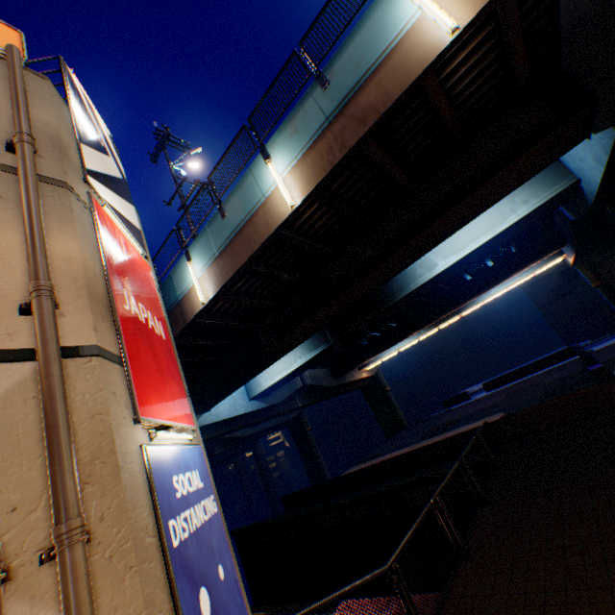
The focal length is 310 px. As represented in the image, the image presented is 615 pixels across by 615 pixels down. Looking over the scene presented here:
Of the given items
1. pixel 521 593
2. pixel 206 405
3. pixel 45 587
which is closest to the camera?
pixel 45 587

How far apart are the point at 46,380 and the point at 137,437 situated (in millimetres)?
1436

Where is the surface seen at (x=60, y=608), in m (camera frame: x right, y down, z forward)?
(-2.10, 2.55, 2.61)

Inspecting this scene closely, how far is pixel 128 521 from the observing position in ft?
10.6

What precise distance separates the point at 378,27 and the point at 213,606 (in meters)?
11.5

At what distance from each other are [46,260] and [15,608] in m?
3.36

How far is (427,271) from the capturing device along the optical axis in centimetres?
1508

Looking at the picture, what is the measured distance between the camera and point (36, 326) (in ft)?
11.0

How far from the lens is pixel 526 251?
71.6ft

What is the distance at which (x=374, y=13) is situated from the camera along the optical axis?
7.34 metres

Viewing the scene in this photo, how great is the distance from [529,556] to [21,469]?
26.2 ft

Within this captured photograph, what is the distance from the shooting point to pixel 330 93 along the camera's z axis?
26.5ft

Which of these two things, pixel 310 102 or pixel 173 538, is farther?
pixel 310 102

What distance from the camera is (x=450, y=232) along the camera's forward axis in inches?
432

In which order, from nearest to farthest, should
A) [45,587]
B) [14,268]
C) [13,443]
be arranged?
[45,587] < [13,443] < [14,268]

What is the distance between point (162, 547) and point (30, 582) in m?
1.33

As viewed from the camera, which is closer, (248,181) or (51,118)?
(51,118)

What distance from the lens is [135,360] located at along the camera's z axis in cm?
477

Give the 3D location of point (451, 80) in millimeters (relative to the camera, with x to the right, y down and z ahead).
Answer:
(3473, -5494, 7434)

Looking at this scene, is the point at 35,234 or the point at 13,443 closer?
the point at 13,443

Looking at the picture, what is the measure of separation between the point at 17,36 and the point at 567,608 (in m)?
13.3

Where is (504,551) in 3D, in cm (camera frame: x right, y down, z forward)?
(397, 492, 621)

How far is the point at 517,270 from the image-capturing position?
22.5m
